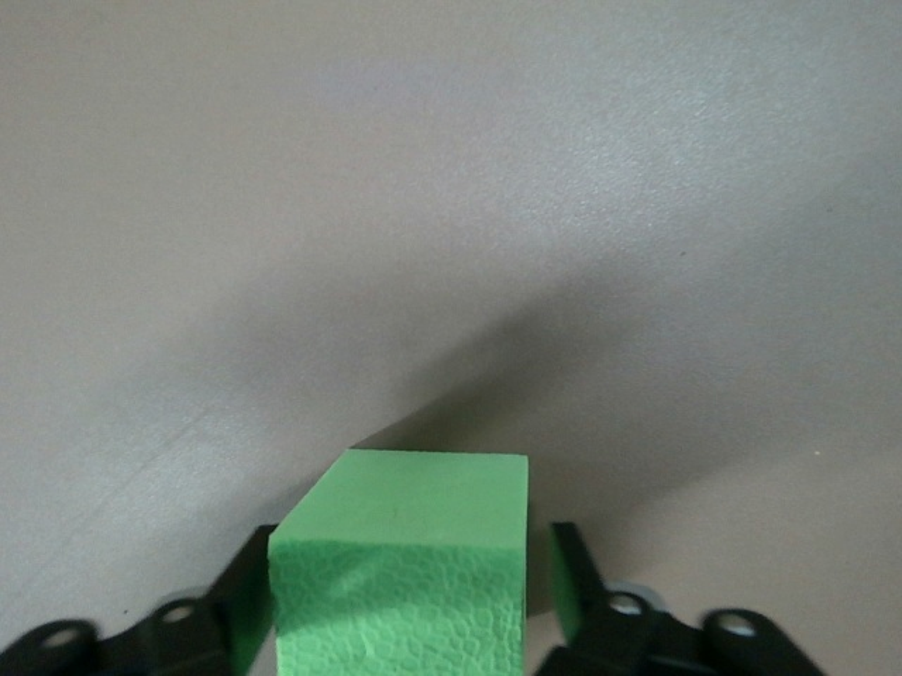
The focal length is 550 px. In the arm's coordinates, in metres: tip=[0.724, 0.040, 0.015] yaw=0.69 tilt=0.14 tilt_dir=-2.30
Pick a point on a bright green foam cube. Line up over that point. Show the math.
Bright green foam cube: at (399, 556)
Going straight down, the gripper lands at: (418, 538)
Error right in the picture: about 0.005 m (measured in the arm's xy plane; from this camera angle, the point appears left of the landing spot)
Error up in the picture: about 0.018 m (measured in the arm's xy plane; from this camera angle, the point appears below the landing spot)
Picture right, in the arm's axes = (cos(yaw), sin(yaw)) = (cos(0.69), sin(0.69)) = (0.771, 0.637)
Picture up, in the arm's axes = (-sin(yaw), cos(yaw)) = (-0.637, 0.771)
Move = error right * picture right + error up * picture up = 0.005 * (0.771, 0.637) + 0.018 * (-0.637, 0.771) = (-0.008, 0.017) m
Goal = tip + move = (0.724, 0.040) + (-0.008, 0.017) = (0.716, 0.057) m
Distance to move = sqrt((-0.008)^2 + 0.017^2) = 0.019 m
Lined up already (within 0.02 m)? 0.019 < 0.02, so yes
